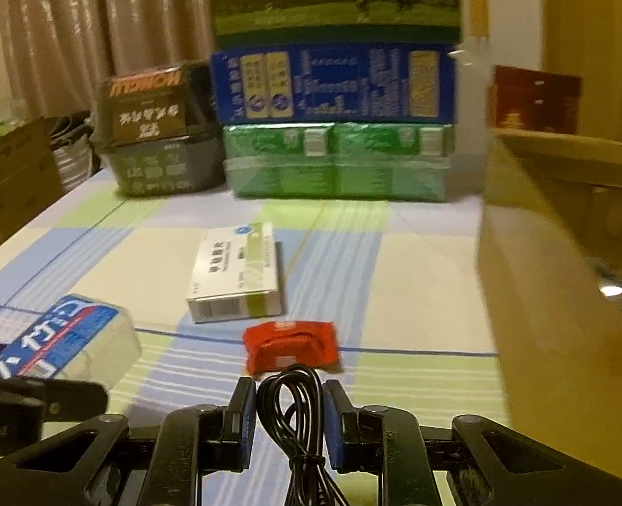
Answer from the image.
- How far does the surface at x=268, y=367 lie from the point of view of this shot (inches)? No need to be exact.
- The camera is 11 in from the surface at x=268, y=367.
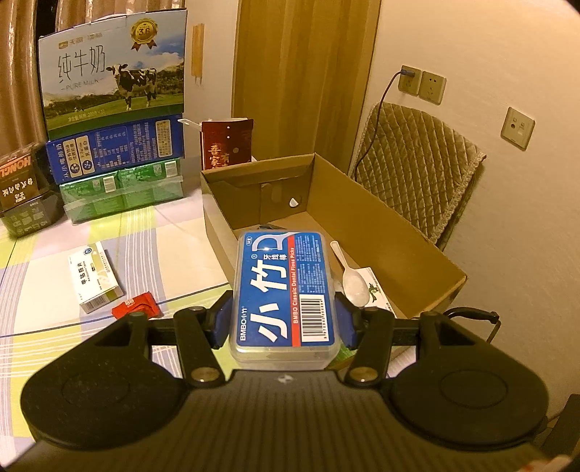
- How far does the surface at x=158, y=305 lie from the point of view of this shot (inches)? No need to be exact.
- The camera is 14 in from the surface at x=158, y=305.
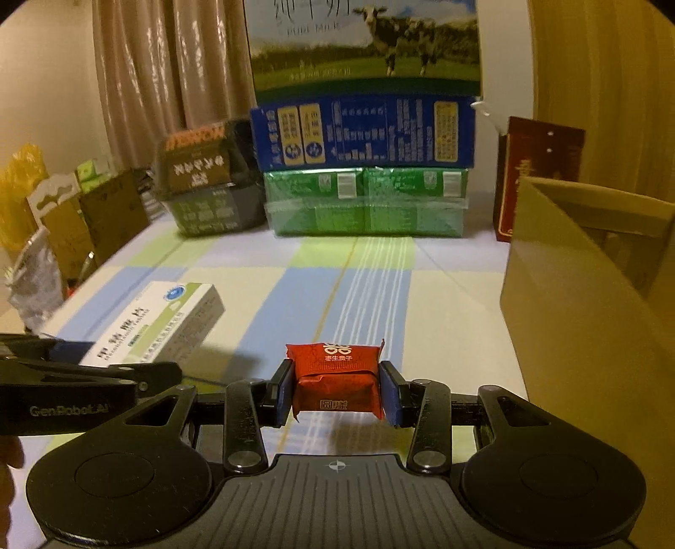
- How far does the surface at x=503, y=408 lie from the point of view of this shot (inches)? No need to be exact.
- The camera is 3 in from the surface at x=503, y=408.
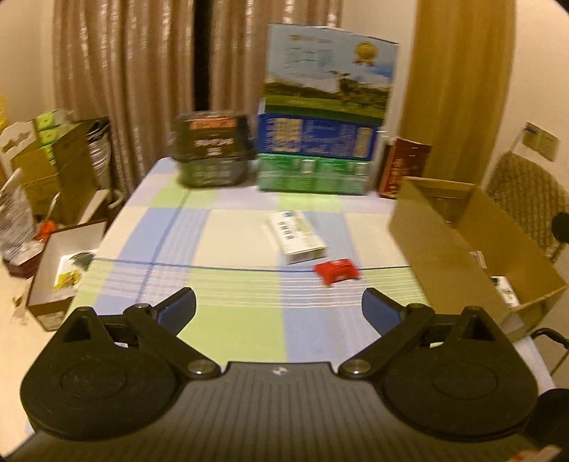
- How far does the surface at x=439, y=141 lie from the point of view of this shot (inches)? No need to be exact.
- The camera is 31 in from the surface at x=439, y=141.
